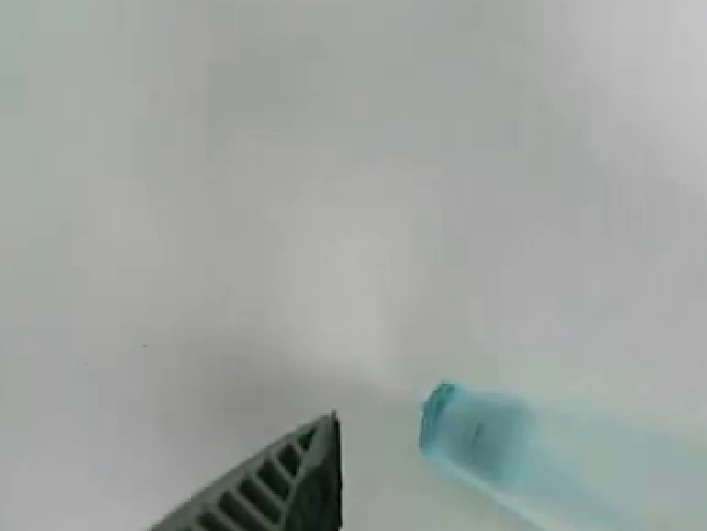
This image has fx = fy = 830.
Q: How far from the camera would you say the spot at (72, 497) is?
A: 29.2 centimetres.
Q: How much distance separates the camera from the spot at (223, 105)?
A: 33.3 centimetres.
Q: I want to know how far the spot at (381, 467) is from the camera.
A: 29.1 centimetres.
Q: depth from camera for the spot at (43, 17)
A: 34.7 centimetres.
